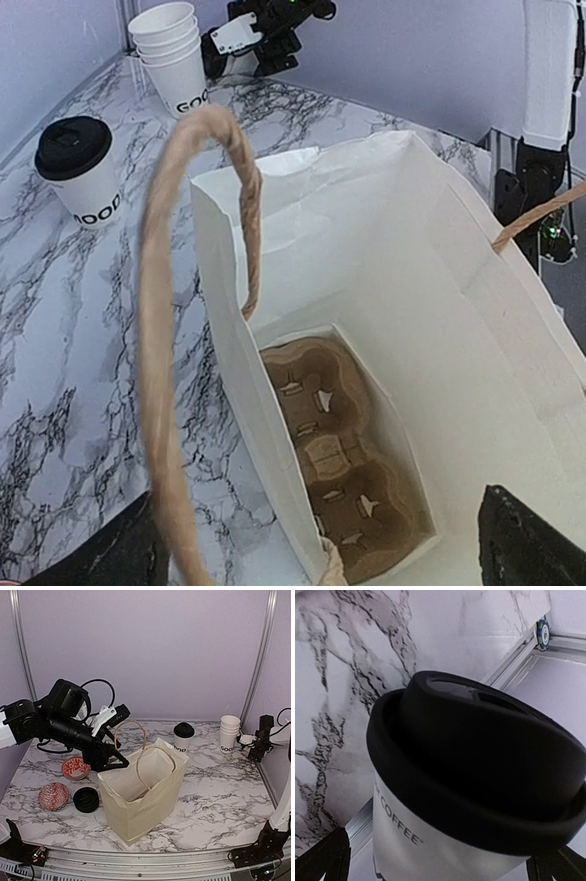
* **the brown cardboard cup carrier located at (343, 476) side relative to gripper (left/right):** right
* **forward gap from the jaw tips along the gripper's pointing direction to the brown cardboard cup carrier located at (343, 476) (mm):** 172
